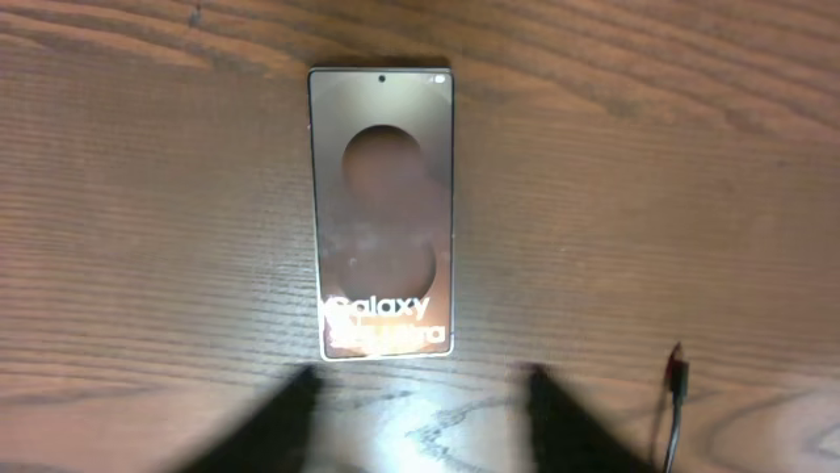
Before the grasp: does the phone at pixel [381, 109] fit within a 0.037 meters grip aperture?
(1) No
(2) Yes
Answer:
1
Length of the phone at pixel [381, 109]?
(1) 0.165 meters
(2) 0.077 meters
Answer:
1
What distance separates the phone at pixel [381, 109] from the camera?
(1) 1.061 meters
(2) 0.233 meters
(3) 0.109 meters
(4) 0.497 meters
Answer:
2
